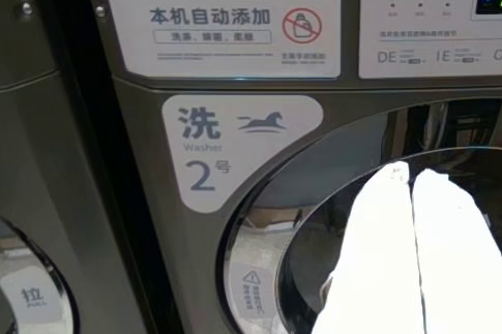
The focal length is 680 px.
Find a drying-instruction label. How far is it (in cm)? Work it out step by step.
Position in the image: (216, 21)
Opposite edges: (113, 17), (339, 23)
Span in pixels = √((339 - 113)² + (23 - 17)²) = 226 px
True span ≈ 18.8 cm
Depth = focal length · true span / span in pixels = 680 · 18.8 / 226 = 56.6 cm
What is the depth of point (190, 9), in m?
0.554
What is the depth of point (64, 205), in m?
0.726
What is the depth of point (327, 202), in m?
0.731
